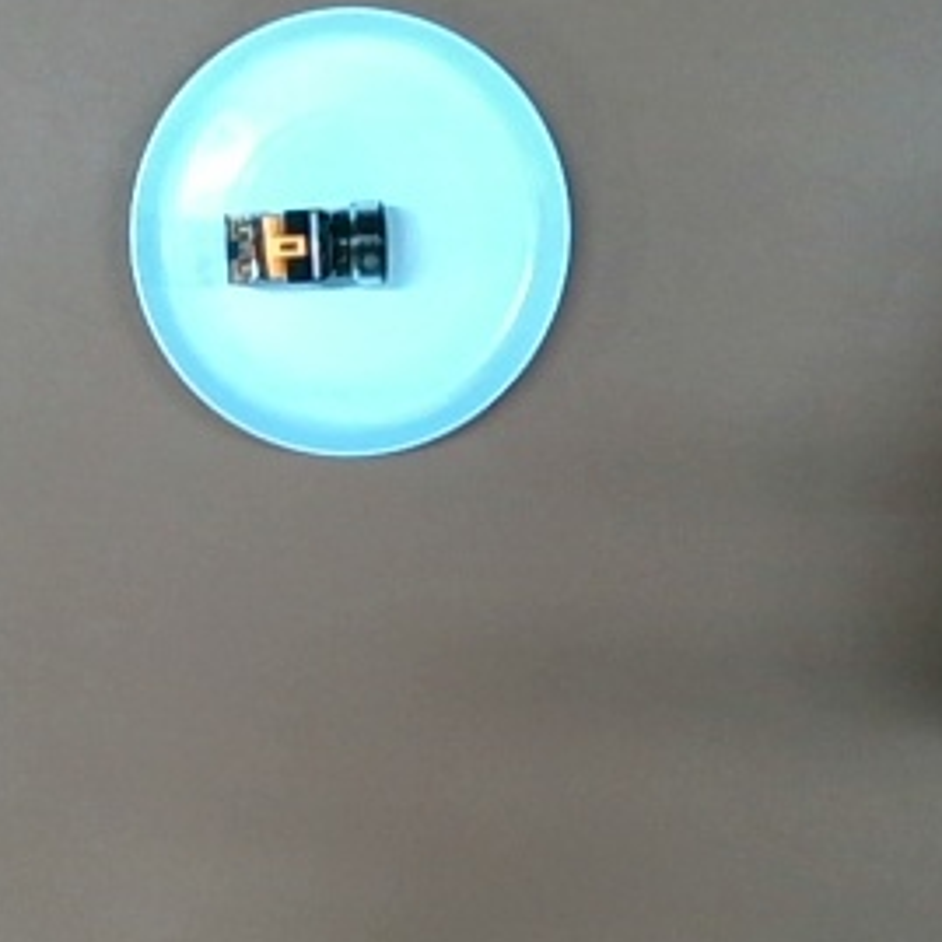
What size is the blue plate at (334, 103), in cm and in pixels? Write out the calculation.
True size ≈ 18.5 cm
Edges: (350, 8), (350, 453)
Apparent size = 453 - 8 = 445 px
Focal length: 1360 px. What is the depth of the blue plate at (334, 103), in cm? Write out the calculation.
Distance = focal length · true size / apparent size = 1360 · 18.5 / 445 = 56.5 cm
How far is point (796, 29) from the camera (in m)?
0.564
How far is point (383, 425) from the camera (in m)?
0.596
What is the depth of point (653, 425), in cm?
59.9
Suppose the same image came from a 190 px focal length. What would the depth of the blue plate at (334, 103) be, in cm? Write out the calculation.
Distance = focal length · true size / apparent size = 190 · 18.5 / 445 = 7.9 cm
